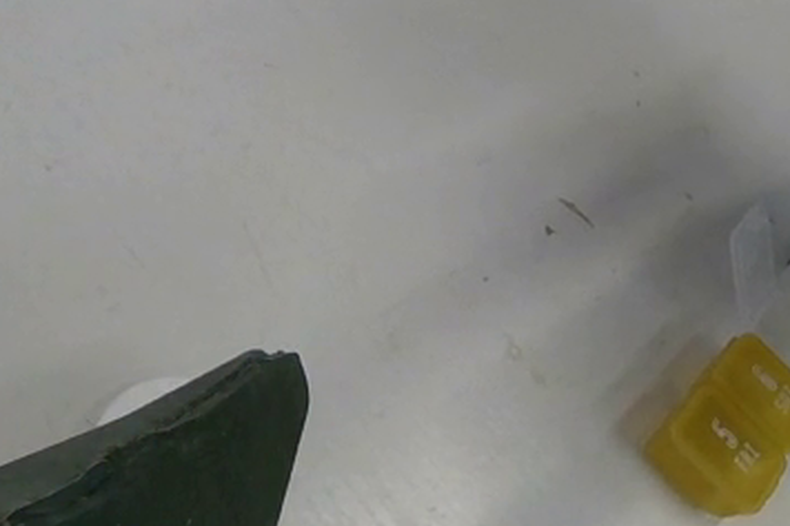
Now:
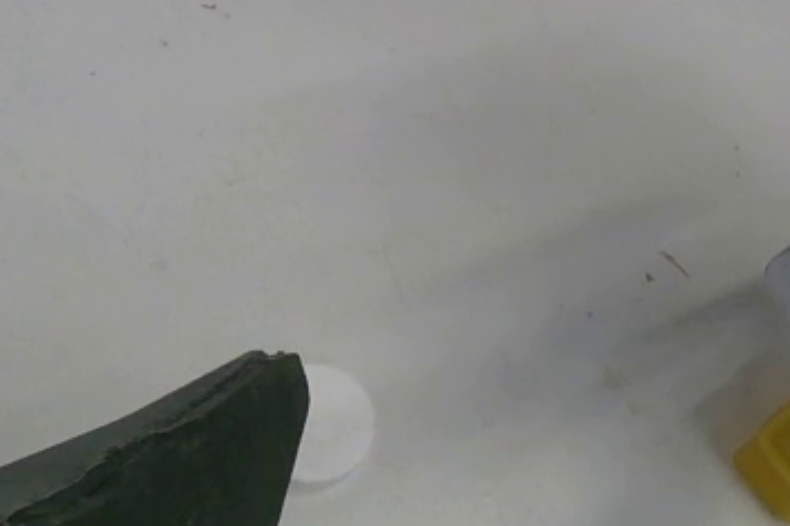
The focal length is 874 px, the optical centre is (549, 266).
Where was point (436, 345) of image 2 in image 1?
[310, 335]
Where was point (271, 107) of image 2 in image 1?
[93, 69]
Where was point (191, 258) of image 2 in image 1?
[6, 263]
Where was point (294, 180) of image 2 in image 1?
[127, 157]
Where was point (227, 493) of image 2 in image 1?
on the gripper
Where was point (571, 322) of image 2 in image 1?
[463, 293]
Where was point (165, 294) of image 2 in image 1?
out of view
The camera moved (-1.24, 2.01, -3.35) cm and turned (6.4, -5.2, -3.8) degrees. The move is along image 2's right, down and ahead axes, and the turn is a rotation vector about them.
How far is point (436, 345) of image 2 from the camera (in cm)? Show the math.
Same point in image 1: (310, 335)
Lens distortion: small
Corrected for the turn = (310, 335) rotated by (-6.4, 5.2, 3.8) degrees = (383, 419)
Parallax in y = 419 - 345 = 74 px
Pixels from centre = 419 - 266 = 153 px
Depth = (focal length * move down - pixels from centre * move ahead) / parallax = (874 * 2.01 - 153 * (-3.35)) / 74 = (1756.74 - (-512.55)) / 74 = 2269.29 / 74 = 30.7 cm
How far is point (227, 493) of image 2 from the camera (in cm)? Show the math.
Same point in image 1: it moves with the camera, so can't triangulate
Depth by eye: about 11.9 cm
